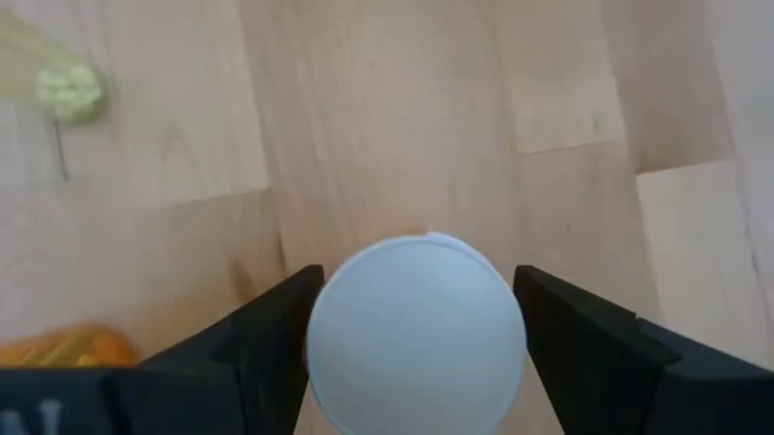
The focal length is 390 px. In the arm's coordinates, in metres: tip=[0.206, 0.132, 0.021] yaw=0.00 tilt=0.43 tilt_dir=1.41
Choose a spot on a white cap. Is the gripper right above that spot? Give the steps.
White cap: pixel (417, 338)
Where the gripper would land: (423, 281)
Offset right in the image ≈ -0.006 m
Offset up in the image ≈ -0.009 m
Image right, in the arm's axes = (cos(yaw), sin(yaw)) = (cos(0.00), sin(0.00)) = (1.000, 0.000)
Image up, in the arm's axes = (-sin(yaw), cos(yaw)) = (0.000, 1.000)
Move = offset right · image right + offset up · image up = -0.006 · (1.000, 0.000) + (-0.009) · (0.000, 1.000) = (-0.006, -0.009) m
New position = tip + move = (0.206, 0.132) + (-0.006, -0.009) = (0.200, 0.123) m
Length of the move = √((-0.006)² + (-0.009)²) = 0.011 m
Lined up (within 0.02 m)? 0.011 < 0.02, so yes
